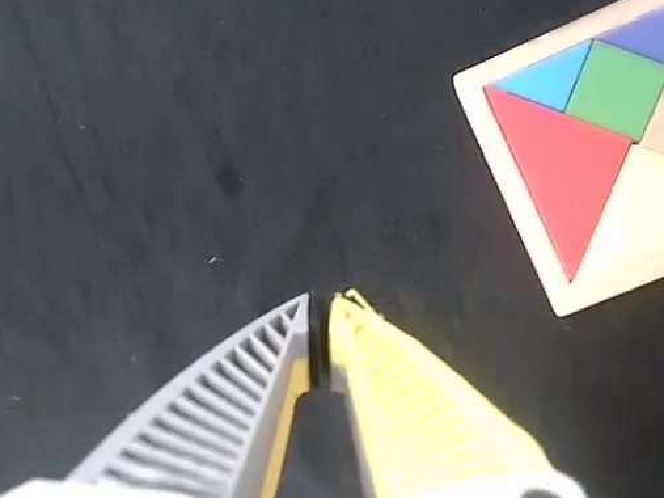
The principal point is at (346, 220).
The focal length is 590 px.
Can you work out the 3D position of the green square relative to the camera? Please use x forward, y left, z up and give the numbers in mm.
(266, -121, 58)
